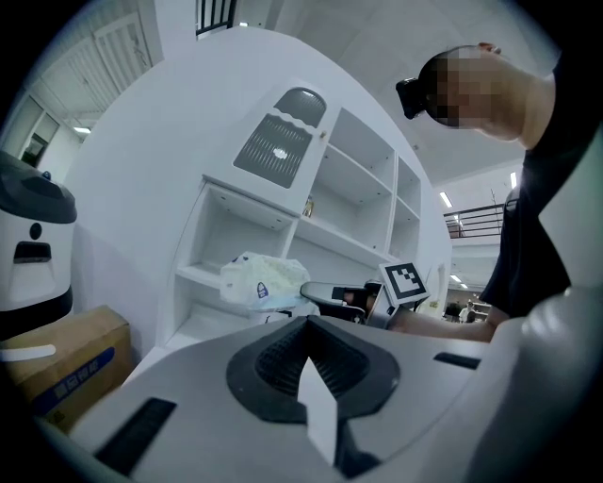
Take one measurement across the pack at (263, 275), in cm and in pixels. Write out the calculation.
Real span ~ 8.5 cm
Edges: (258, 310), (267, 256)
Span in pixels = sqrt((267 - 258)**2 + (310 - 256)**2) = 55 px
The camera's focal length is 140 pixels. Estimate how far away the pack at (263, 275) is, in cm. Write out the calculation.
Depth = focal length * real span / span in pixels = 140 * 8.5 / 55 = 21.6 cm
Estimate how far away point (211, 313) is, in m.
0.499
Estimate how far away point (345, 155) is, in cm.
50.2
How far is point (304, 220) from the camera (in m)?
0.424
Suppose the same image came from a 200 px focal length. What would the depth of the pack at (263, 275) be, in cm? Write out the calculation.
Depth = focal length * real span / span in pixels = 200 * 8.5 / 55 = 30.9 cm
